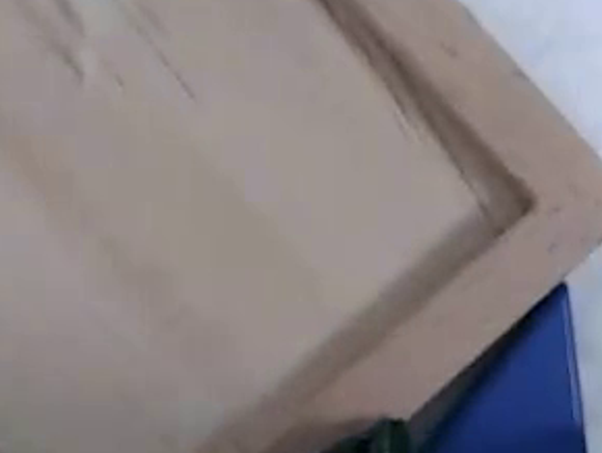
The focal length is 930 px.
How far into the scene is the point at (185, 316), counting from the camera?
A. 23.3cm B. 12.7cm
B.
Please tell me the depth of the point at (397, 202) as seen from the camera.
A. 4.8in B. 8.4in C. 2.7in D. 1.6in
A.
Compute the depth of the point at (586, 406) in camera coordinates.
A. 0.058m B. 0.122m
B.
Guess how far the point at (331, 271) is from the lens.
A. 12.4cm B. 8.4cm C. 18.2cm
A.
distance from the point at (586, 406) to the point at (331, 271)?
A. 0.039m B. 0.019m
A.
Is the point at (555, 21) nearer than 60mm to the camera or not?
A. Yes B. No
B.
